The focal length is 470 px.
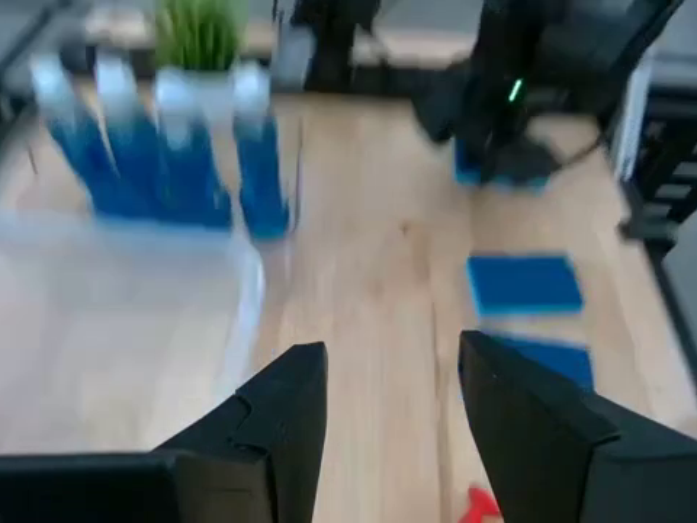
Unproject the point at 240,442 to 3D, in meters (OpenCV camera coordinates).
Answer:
(-0.014, 0.023, 0.060)

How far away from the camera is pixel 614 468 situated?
5.3 cm

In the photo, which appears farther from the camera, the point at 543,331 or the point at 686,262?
the point at 686,262

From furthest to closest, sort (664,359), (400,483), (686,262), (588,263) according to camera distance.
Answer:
(686,262)
(588,263)
(664,359)
(400,483)

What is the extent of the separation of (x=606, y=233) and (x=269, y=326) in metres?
0.378

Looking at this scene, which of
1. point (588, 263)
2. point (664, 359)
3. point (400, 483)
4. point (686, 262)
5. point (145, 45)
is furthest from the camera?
point (686, 262)

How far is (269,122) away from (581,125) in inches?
17.81

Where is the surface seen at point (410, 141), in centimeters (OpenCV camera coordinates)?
(7.7, -15.1, 59.4)

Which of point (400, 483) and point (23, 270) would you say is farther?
point (23, 270)

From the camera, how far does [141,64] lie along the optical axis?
0.648m

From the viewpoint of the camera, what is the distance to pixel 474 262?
473mm

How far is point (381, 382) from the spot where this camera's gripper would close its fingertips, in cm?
30.9

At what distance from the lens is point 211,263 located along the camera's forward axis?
472 mm

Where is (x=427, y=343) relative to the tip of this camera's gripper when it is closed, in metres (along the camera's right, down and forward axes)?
(0.063, 0.055, 0.320)

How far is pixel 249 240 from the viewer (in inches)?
19.39

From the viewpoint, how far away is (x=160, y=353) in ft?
1.354

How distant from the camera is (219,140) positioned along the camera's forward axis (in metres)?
0.575

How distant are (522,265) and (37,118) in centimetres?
60.4

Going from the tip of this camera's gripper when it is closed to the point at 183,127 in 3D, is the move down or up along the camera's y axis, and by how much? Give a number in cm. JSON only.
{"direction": "up", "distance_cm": 12.9}

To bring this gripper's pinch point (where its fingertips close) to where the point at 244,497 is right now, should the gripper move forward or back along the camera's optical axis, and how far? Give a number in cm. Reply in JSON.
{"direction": "back", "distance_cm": 5.8}

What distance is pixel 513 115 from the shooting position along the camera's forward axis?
1.473ft

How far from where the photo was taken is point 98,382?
15.52 inches

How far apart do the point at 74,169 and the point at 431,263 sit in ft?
1.135

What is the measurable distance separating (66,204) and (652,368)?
613 millimetres

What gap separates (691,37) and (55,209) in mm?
3281

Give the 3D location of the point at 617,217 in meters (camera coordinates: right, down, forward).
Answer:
(0.306, -0.050, 0.533)

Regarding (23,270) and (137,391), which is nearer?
(137,391)
